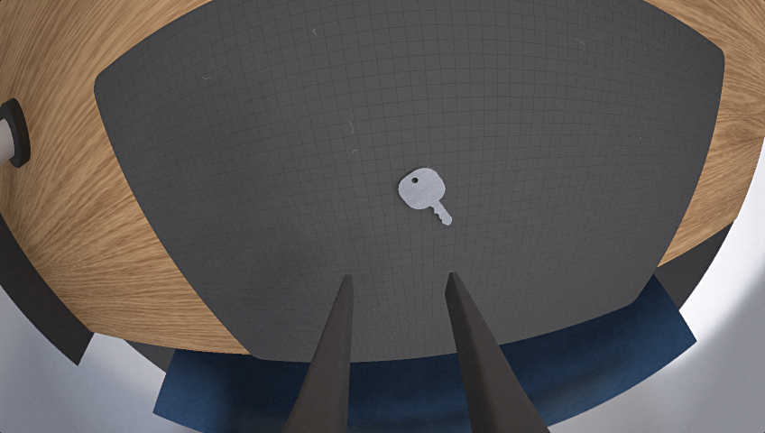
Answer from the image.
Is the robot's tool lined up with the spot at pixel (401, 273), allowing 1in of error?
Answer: No.
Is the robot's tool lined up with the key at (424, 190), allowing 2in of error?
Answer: Yes.
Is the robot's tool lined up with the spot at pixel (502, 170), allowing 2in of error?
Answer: No.
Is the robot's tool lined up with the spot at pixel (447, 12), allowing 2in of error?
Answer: No.
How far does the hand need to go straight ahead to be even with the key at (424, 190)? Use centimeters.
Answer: 6.5
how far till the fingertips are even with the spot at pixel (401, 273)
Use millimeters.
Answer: 71
